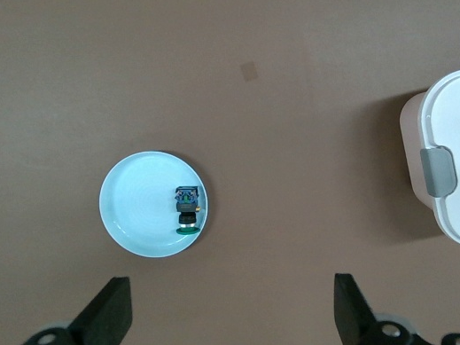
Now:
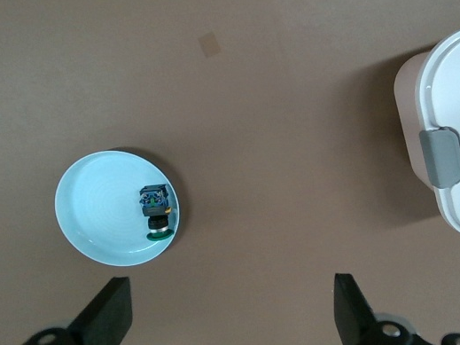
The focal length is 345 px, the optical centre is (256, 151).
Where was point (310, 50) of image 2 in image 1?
[332, 83]
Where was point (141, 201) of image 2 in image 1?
[176, 198]
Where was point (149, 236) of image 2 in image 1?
[178, 230]
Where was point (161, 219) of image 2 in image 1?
[191, 216]
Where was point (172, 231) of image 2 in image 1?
[198, 229]
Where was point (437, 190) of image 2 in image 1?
[433, 200]
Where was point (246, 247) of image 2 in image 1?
[262, 251]
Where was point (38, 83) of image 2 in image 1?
[102, 90]
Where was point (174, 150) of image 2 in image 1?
[208, 156]
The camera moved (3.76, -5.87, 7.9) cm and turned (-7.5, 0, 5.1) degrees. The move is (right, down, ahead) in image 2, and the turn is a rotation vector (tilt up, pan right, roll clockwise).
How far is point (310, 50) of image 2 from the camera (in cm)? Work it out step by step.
Same point in image 1: (332, 83)
Lens distortion: small
Corrected for the turn = (332, 83) rotated by (7.5, 0, -5.1) degrees = (326, 28)
Shift in y = 28 - 50 = -22 px
Pixels from centre = 28 - 151 = -123 px
Depth = (focal length * move down - pixels from centre * move ahead) / shift = (345 * (-5.87) - (-123) * 7.9) / (-22) = (-2025.15 - (-971.7)) / (-22) = -1053.45 / (-22) = 47.9 cm
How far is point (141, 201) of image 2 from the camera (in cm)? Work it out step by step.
Same point in image 1: (176, 198)
Lens distortion: small
Corrected for the turn = (176, 198) rotated by (7.5, 0, -5.1) degrees = (179, 159)
Shift in y = 159 - 201 = -42 px
Pixels from centre = 159 - 151 = 8 px
Depth = (focal length * move down - pixels from centre * move ahead) / shift = (345 * (-5.87) - 8 * 7.9) / (-42) = (-2025.15 - 63.2) / (-42) = -2088.35 / (-42) = 49.7 cm
